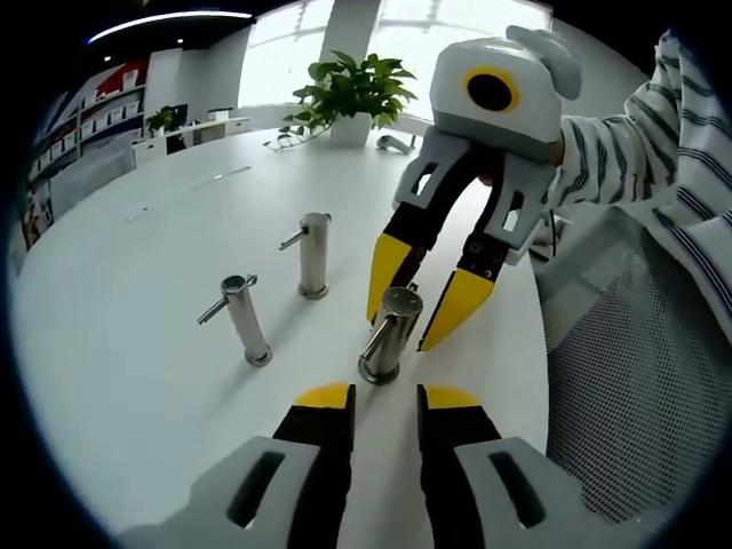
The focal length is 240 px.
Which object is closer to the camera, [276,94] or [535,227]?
[535,227]

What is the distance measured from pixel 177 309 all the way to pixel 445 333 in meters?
0.198

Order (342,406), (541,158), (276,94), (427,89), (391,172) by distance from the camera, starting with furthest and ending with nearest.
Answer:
(276,94) > (427,89) > (391,172) > (541,158) > (342,406)

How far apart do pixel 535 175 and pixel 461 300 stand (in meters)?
0.085

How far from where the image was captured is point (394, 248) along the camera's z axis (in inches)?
4.98

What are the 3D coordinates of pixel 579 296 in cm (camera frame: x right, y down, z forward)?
(24.5, 2.2, 22.7)

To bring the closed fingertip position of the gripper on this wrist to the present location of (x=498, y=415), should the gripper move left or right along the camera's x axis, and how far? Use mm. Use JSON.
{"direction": "right", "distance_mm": 74}

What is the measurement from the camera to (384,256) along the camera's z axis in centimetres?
12.8

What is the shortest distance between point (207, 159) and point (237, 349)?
2.113 ft

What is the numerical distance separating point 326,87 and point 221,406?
0.872 metres

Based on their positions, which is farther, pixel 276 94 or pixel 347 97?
pixel 276 94

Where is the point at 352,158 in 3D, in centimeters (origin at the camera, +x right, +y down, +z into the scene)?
(-7.8, -32.1, 58.5)

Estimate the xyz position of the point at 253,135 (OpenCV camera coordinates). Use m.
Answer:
(-0.566, -0.631, 0.815)

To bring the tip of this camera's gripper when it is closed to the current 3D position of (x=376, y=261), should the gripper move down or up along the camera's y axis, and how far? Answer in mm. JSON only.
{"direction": "up", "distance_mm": 68}

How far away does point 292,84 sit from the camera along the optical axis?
2.284 metres

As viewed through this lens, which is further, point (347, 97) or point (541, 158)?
point (347, 97)

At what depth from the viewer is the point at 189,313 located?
143 mm

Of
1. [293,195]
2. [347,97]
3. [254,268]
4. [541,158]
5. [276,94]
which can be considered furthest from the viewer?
[276,94]

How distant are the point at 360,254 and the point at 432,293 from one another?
8.2cm

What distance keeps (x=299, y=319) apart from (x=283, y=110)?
3.515 meters

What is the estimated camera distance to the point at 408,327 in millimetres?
109

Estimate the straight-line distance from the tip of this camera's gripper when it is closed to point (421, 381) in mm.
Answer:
39

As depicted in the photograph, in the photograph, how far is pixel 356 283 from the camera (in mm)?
209

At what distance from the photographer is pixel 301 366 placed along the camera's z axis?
0.139 m

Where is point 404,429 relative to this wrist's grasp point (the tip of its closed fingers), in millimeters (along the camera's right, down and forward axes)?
(9, 27, 4)

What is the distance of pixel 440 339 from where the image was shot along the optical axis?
11.4 cm

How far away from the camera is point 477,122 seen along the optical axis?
0.105 metres
